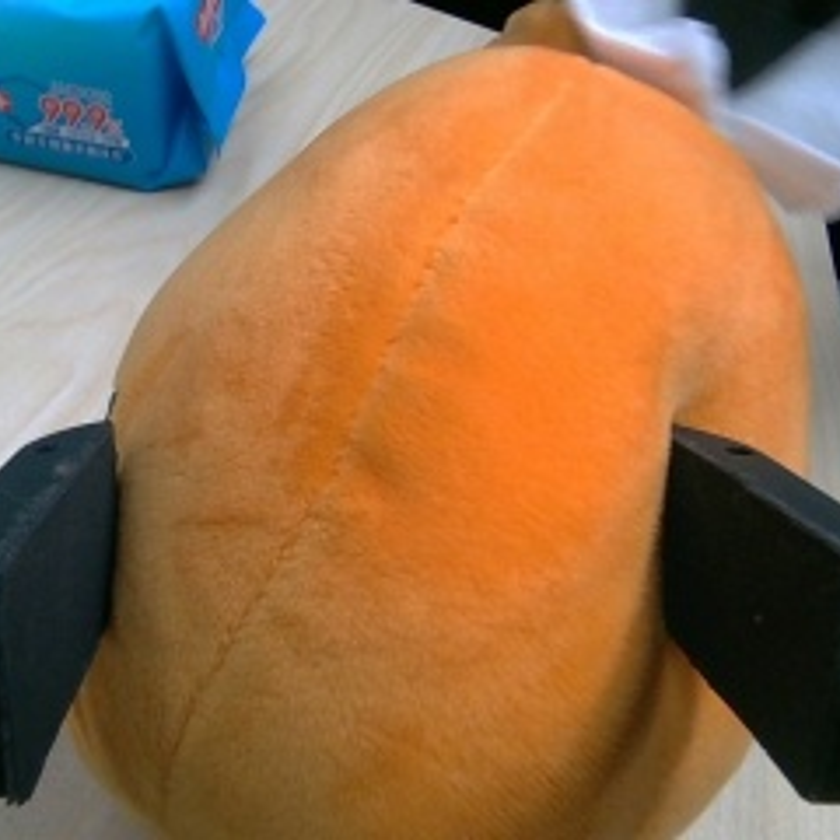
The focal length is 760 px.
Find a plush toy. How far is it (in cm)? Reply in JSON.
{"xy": [495, 292], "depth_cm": 8.2}
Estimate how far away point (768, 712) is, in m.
0.075
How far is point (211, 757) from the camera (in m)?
0.079
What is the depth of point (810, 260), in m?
0.322
